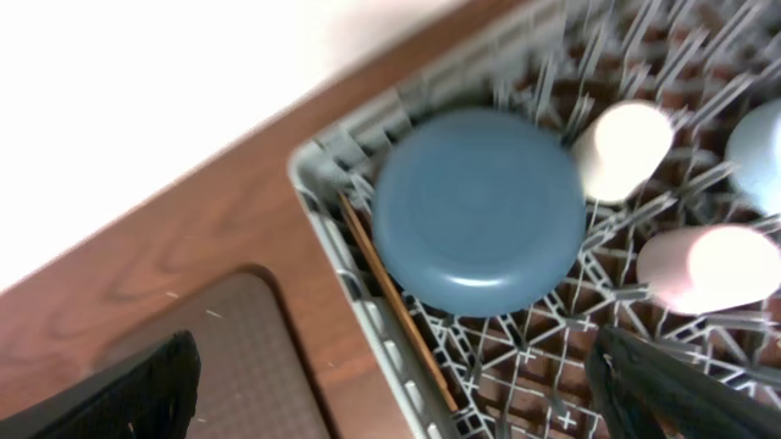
**To drag the pink cup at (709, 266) toward the centre of the photo, which way should it be pulled, left or right?**
left

**Suppose someone pokes the pink cup so it slides right in the picture; does it go toward the centre or away from the centre of the frame?**
away from the centre

